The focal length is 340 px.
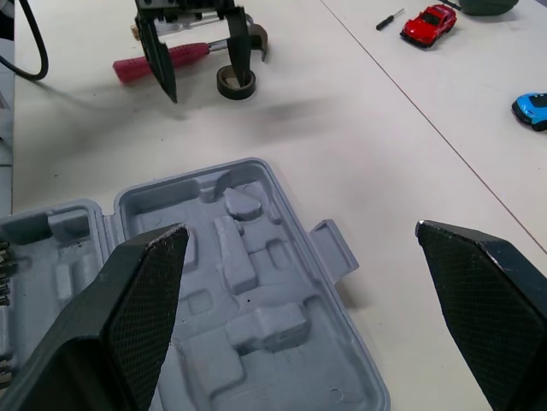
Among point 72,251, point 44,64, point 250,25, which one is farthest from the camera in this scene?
point 250,25

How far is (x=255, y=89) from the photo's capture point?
14.13 inches

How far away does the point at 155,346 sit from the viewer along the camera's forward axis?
0.238 ft

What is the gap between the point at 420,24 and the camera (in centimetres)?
43.2

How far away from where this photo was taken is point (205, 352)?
0.20 meters

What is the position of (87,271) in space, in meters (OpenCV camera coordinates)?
(-0.124, 0.043, 0.220)

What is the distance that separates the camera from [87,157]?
0.29 metres

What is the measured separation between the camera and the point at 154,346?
7.2 centimetres

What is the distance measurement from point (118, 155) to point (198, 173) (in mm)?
86

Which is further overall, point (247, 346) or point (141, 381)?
point (247, 346)

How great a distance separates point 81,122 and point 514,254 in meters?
0.35

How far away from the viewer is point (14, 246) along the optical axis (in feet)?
0.76

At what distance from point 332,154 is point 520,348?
10.31 inches

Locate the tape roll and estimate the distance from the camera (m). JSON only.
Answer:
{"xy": [232, 88], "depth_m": 0.339}

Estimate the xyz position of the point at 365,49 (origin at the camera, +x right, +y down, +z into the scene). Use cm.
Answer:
(11.7, -20.2, 42.5)

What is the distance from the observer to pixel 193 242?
0.789 feet

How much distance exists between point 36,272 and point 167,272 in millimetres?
194

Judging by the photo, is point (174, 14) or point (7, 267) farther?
point (174, 14)
